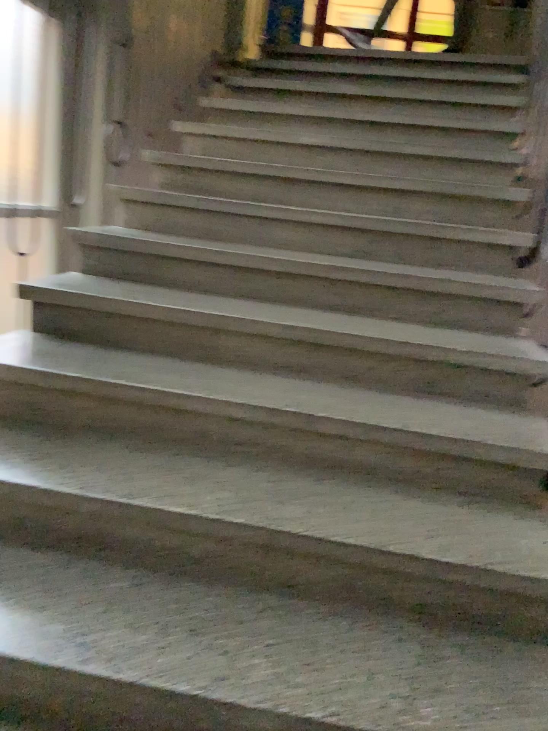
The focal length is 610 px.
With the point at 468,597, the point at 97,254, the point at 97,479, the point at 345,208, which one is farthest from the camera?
the point at 345,208

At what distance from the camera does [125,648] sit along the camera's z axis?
3.58 ft

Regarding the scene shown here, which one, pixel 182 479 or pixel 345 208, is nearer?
pixel 182 479

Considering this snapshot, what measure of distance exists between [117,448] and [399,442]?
2.35 feet

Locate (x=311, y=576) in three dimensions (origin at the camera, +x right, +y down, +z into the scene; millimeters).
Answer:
(83, 477, 1317)

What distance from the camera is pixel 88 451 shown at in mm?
1514

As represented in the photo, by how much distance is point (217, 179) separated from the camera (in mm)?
2646

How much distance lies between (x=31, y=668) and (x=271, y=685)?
16.4 inches

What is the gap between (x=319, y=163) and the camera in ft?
8.89

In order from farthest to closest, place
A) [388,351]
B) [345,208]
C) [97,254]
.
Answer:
[345,208] > [97,254] > [388,351]

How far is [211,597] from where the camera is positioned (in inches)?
49.6

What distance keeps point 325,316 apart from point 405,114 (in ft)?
5.86

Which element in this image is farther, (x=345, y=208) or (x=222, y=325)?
(x=345, y=208)

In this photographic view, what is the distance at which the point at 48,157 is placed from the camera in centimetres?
210

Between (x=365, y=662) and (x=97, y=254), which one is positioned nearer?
(x=365, y=662)

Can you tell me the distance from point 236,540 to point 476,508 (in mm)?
584

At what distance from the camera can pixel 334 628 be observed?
47.6 inches

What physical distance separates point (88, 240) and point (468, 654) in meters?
1.74

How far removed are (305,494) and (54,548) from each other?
58cm

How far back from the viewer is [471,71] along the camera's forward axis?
3.44 metres

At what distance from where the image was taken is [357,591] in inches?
51.4

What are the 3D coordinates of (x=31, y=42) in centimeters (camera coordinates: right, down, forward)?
(-74, -96, 185)

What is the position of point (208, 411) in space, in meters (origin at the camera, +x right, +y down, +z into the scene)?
(-0.17, 0.14, 1.56)
